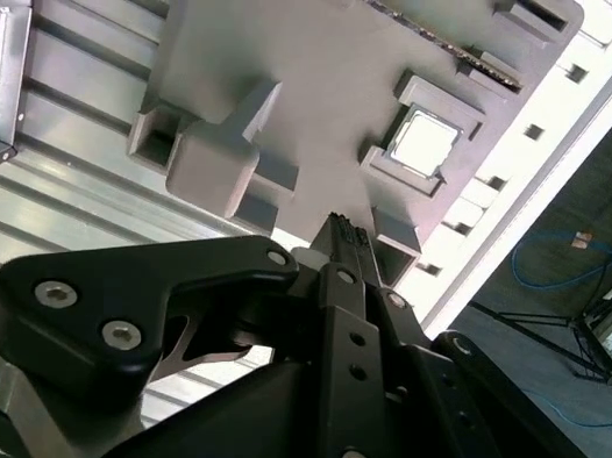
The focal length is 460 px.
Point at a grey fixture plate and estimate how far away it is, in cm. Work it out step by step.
Location: (348, 65)
Opposite edges: (135, 121), (512, 121)
Span in pixels = 512 − 135 = 377 px
Actual span ≈ 23.3 cm
Distance from the camera = focal length × actual span / span in pixels = 460 × 23.3 / 377 = 28.4 cm
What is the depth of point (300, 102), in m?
0.29
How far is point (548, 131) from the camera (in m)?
0.30
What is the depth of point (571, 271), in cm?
133.3
